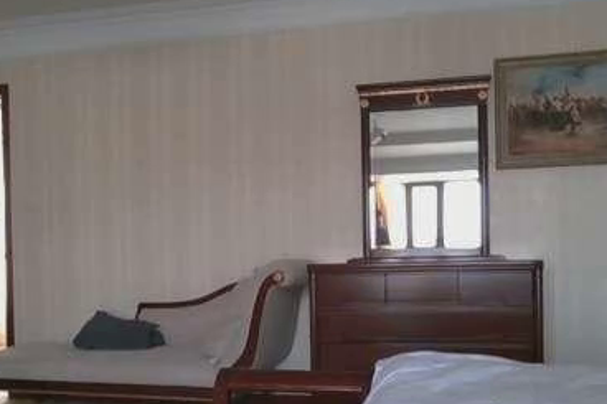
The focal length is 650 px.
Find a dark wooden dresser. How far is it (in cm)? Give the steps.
Pixel: (376, 310)
Edges: (313, 316), (542, 312)
Span in pixels = √((542 - 313)² + (316 - 312)²) = 229 px
Physical span ≈ 108.2 cm
Depth = focal length × physical span / span in pixels = 650 × 108.2 / 229 = 307.1 cm
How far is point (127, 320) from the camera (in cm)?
367.9
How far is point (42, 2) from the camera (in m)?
3.737
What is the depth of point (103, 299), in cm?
394.7
